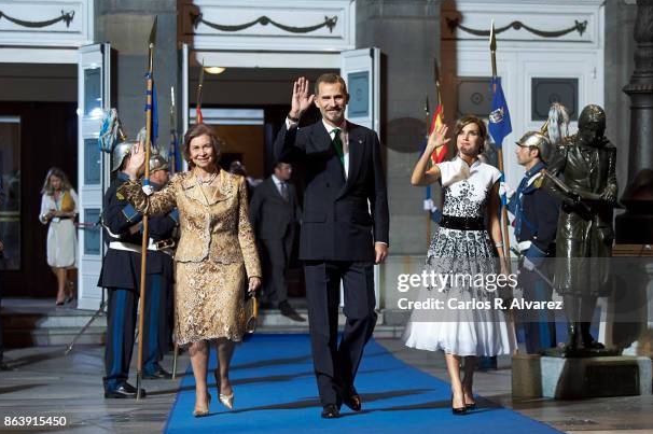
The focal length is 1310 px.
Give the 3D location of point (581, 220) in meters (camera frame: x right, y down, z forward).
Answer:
(1.79, 0.02, 9.25)

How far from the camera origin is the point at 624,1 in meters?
15.4

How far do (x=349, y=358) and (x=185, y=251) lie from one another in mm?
1188

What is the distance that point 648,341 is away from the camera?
9.99 metres

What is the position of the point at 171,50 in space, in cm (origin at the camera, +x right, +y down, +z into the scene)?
(-173, -187, 1470)

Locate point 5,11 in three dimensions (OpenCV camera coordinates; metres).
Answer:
(-3.60, -2.31, 14.77)

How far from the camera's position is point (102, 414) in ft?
27.4

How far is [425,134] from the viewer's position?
48.8 feet

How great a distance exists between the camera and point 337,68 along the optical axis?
15.6 metres

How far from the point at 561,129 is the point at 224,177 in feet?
13.1

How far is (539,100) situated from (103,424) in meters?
9.08

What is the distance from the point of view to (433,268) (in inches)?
326

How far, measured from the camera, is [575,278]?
9.26 meters

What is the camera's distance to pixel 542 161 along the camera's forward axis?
1076 cm

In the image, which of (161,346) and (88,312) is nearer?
(161,346)

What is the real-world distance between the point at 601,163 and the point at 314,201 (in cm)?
238

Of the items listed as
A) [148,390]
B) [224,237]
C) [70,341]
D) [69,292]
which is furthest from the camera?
[69,292]

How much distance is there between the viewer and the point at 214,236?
25.9ft

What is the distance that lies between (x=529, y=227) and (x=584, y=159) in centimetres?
156

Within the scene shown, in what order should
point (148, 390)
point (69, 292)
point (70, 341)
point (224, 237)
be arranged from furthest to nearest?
point (69, 292) > point (70, 341) > point (148, 390) > point (224, 237)

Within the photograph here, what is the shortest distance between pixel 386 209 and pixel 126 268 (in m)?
2.24

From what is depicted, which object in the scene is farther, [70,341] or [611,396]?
[70,341]

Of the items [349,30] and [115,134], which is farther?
[349,30]
